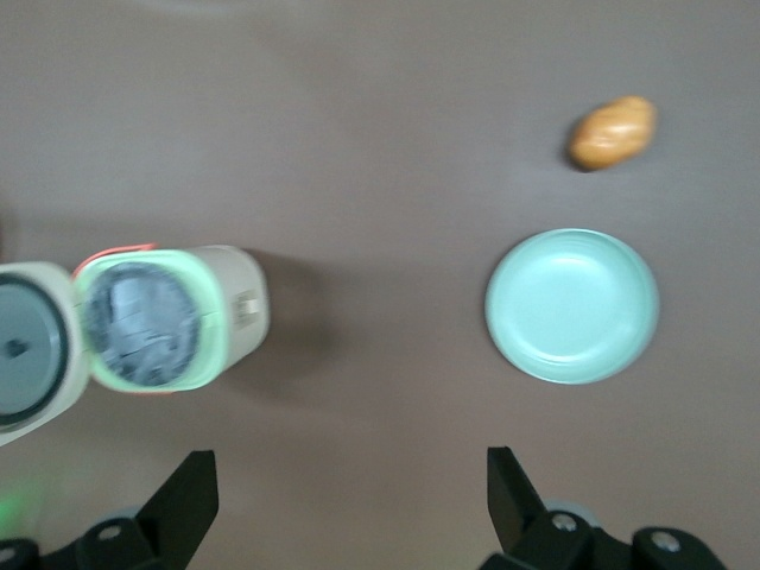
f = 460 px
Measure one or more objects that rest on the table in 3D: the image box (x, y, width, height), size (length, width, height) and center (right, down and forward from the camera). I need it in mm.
1. brown potato: [568, 96, 89, 74]; [98, 66, 52]; [268, -176, 532] mm
2. turquoise plate: [486, 229, 173, 156]; [203, 192, 22]; [242, 28, 581] mm

